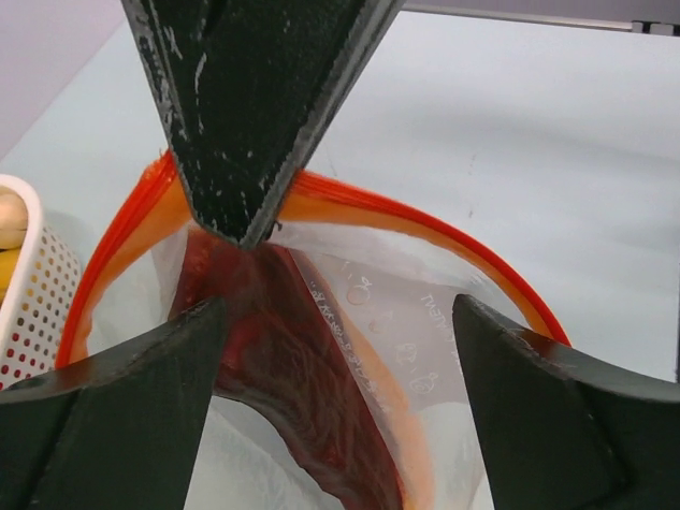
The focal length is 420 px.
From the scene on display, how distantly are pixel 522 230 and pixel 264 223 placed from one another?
323 mm

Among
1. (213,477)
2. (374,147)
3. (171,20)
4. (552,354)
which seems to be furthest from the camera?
(374,147)

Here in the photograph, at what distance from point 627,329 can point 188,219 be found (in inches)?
13.20

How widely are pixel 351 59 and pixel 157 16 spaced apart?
3.0cm

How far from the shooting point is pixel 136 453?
8.8 centimetres

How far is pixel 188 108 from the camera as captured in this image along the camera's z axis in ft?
0.224

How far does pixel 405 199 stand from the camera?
38.3 cm

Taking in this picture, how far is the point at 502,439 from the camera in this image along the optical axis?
0.348 ft

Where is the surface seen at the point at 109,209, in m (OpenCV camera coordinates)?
(-0.239, -0.047, 0.432)

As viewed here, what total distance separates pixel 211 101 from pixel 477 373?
10.3 cm

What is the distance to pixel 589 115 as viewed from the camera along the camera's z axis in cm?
40.1

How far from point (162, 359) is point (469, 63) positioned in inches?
18.29

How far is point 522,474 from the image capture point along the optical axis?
0.094 m

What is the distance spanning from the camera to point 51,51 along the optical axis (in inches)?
20.34

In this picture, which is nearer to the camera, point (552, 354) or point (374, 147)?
point (552, 354)

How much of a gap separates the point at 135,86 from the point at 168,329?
1.698 ft

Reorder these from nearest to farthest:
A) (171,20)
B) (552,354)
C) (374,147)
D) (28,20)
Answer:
1. (171,20)
2. (552,354)
3. (374,147)
4. (28,20)

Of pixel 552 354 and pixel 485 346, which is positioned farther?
pixel 485 346

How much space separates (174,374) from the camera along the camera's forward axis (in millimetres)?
107

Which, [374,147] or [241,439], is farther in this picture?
[374,147]

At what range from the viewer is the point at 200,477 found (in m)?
0.294

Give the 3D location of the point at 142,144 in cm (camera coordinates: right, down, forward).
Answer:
(-22.3, -12.6, 47.2)

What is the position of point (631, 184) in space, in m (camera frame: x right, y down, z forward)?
(0.254, -0.062, 0.361)
